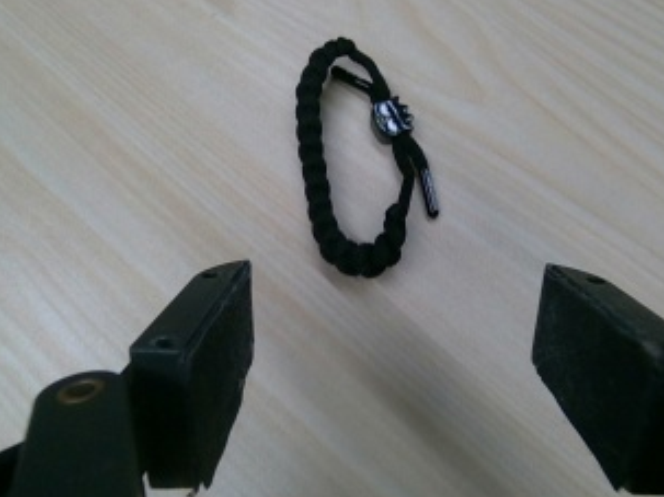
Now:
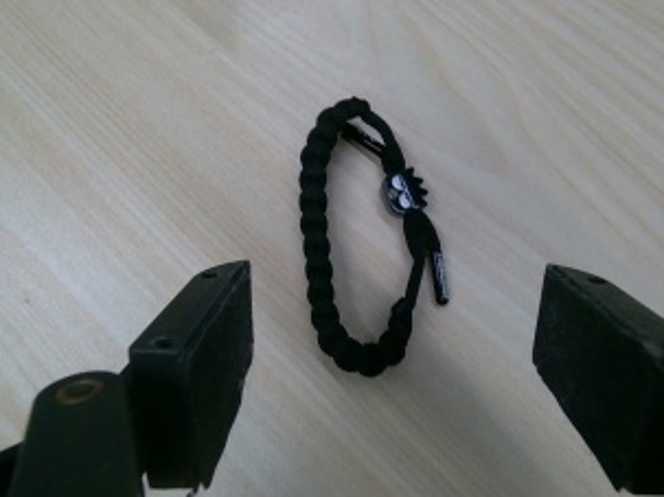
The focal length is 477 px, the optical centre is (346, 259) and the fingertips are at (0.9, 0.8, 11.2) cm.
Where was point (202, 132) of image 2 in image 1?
[206, 82]
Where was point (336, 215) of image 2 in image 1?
[331, 145]
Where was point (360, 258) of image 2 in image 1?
[355, 181]
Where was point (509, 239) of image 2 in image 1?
[492, 157]
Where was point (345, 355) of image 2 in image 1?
[345, 255]
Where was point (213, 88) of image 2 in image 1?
[215, 46]
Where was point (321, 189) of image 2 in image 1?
[315, 116]
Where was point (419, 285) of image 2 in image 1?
[410, 198]
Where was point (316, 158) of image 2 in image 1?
[310, 90]
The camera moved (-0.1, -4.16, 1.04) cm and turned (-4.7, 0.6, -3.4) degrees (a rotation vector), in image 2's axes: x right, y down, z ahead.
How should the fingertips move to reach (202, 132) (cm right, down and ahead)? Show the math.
Same point in image 1: (206, 82)
Lens distortion: small
Without the rotation = (206, 82) rotated by (4.7, -0.6, 3.4) degrees = (208, 27)
Shift in y = 27 - 132 = -105 px
Pixels from centre = 27 - 259 = -232 px
Depth = (focal length * move down - pixels from centre * move ahead) / shift = (477 * (-4.16) - (-232) * 1.04) / (-105) = (-1984.32 - (-241.28)) / (-105) = -1743.04 / (-105) = 16.6 cm
Right of the camera = (x - centre x) * depth / focal length = (202 - 346) * 16.6 / 477 = -5.0 cm
Down from the camera = (y - centre y) * depth / focal length = (132 - 259) * 16.6 / 477 = -4.4 cm
From the fingertips = (right, down, depth) - fingertips = (-5.0, -4.4, 16.6) - (0.9, 0.8, 11.2) = (-5.9, -5.2, 5.4) cm
If I closed now, would that point be between the fingertips? no
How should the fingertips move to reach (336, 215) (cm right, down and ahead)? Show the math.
Same point in image 1: (331, 145)
Lens distortion: small
Without the rotation = (331, 145) rotated by (4.7, -0.6, 3.4) degrees = (334, 102)
Shift in y = 102 - 215 = -113 px
Pixels from centre = 102 - 259 = -157 px
Depth = (focal length * move down - pixels from centre * move ahead) / shift = (477 * (-4.16) - (-157) * 1.04) / (-113) = (-1984.32 - (-163.28)) / (-113) = -1821.04 / (-113) = 16.1 cm
Right of the camera = (x - centre x) * depth / focal length = (336 - 346) * 16.1 / 477 = -0.3 cm
Down from the camera = (y - centre y) * depth / focal length = (215 - 259) * 16.1 / 477 = -1.5 cm
From the fingertips = (right, down, depth) - fingertips = (-0.3, -1.5, 16.1) - (0.9, 0.8, 11.2) = (-1.2, -2.3, 4.9) cm
If I closed now, would that point be between the fingertips? no
